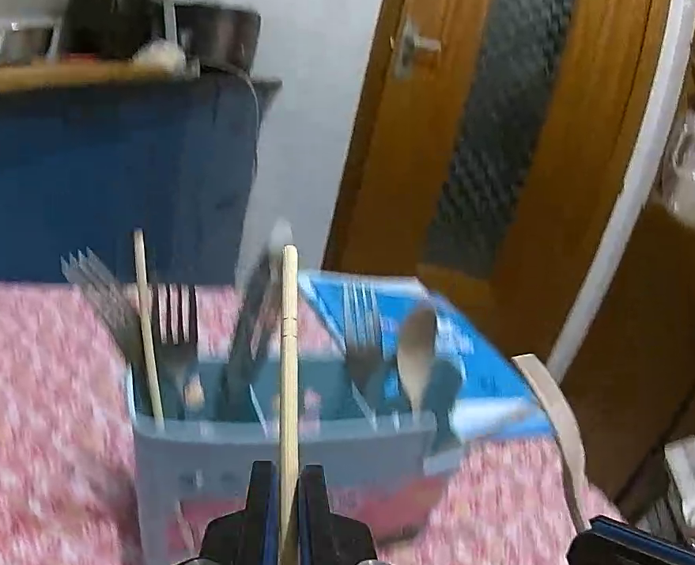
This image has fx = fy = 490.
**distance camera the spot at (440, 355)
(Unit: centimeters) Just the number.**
30.3

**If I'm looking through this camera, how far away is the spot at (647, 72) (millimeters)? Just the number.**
1235

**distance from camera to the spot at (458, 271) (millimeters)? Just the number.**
1563

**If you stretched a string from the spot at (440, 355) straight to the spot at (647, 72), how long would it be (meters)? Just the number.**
1.497

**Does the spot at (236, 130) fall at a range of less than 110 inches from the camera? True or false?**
True

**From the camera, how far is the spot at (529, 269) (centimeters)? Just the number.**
153.2

